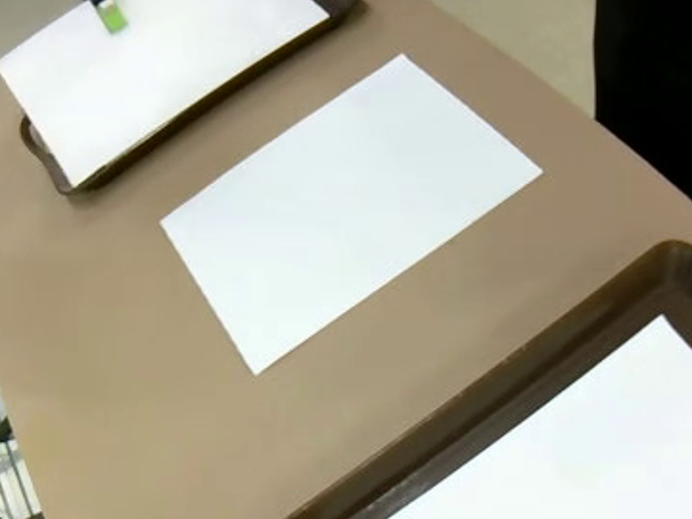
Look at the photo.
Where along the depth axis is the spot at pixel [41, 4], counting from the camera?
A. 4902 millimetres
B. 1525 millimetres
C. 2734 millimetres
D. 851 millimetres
C. 2734 millimetres
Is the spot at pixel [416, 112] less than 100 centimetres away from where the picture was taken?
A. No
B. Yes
B. Yes
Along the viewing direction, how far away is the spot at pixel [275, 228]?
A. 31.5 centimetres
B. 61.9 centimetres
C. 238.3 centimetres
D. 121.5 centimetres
B. 61.9 centimetres
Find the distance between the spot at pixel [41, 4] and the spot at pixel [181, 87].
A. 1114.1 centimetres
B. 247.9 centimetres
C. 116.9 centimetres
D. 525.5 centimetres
B. 247.9 centimetres
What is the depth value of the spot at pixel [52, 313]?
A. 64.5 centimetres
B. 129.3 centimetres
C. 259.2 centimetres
A. 64.5 centimetres
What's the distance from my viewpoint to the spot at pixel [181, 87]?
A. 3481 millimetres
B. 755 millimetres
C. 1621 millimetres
B. 755 millimetres
